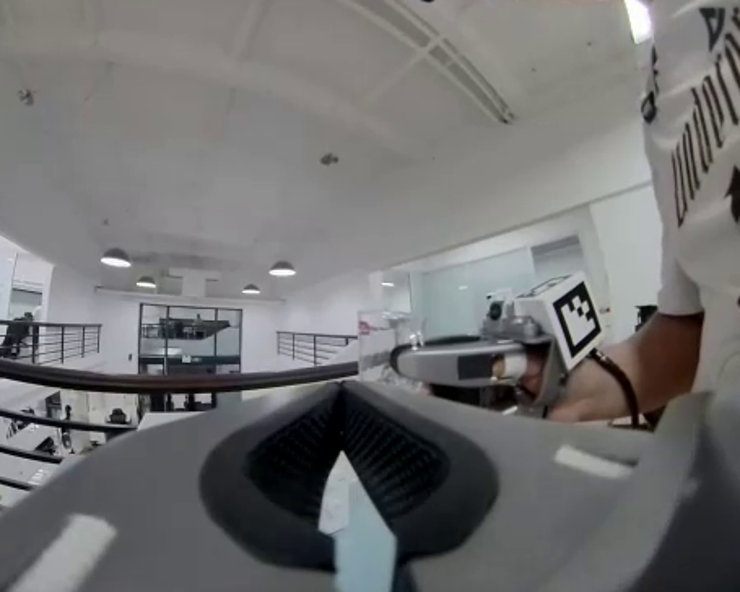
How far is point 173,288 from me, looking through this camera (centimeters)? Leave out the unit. 555
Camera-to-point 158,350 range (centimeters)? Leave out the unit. 544
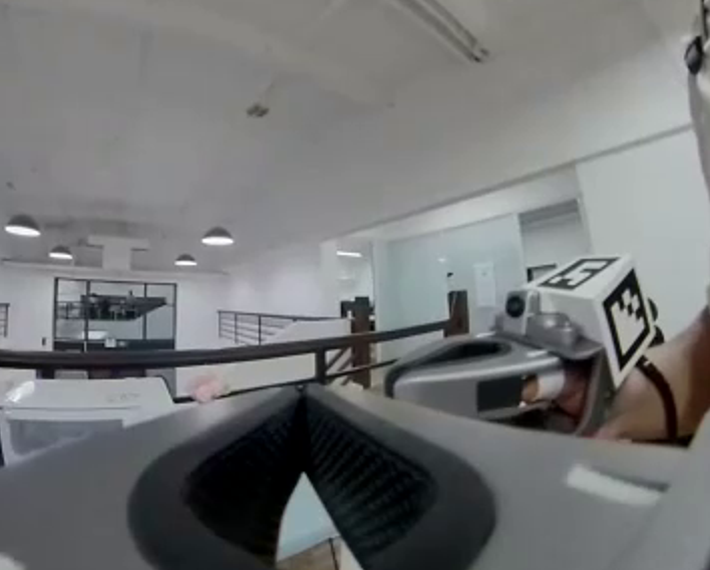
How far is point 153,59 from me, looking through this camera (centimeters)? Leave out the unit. 200
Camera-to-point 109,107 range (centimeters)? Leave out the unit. 241
